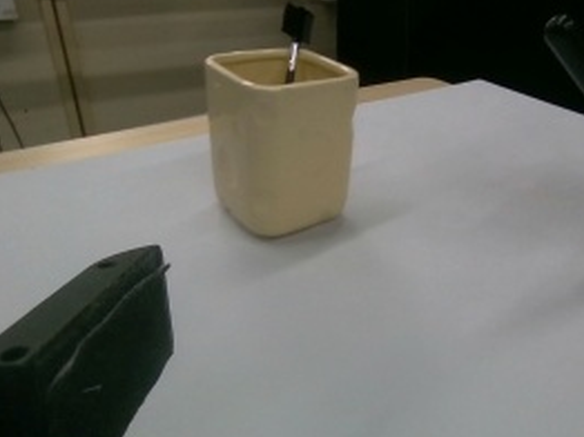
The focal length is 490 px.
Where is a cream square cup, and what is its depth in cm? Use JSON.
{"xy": [279, 123], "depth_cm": 28.7}
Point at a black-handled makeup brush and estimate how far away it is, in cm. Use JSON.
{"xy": [299, 16], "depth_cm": 34.3}
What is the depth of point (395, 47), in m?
1.539
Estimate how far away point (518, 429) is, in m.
0.225
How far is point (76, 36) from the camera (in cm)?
131.1
